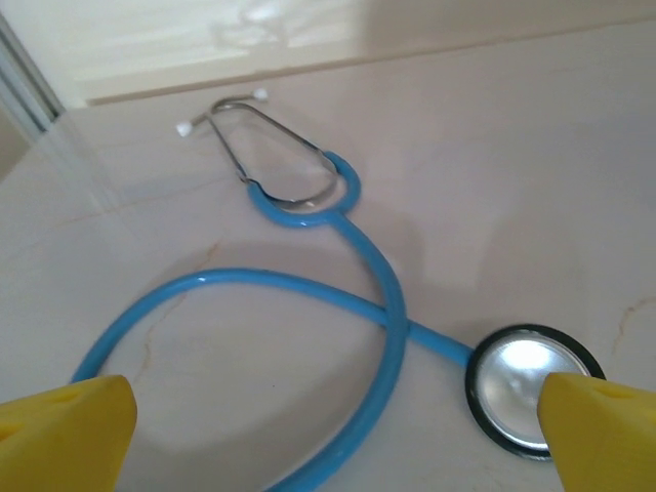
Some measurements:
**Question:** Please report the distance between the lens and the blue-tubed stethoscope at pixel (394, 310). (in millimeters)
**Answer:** 177 millimeters.

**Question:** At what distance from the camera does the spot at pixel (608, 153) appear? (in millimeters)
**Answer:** 246 millimeters.

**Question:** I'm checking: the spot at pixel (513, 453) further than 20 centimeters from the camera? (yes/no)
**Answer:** No.

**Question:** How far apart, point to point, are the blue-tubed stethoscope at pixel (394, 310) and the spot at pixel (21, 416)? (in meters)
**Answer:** 0.134 meters.

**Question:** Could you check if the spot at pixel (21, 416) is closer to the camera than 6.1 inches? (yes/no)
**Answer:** Yes.

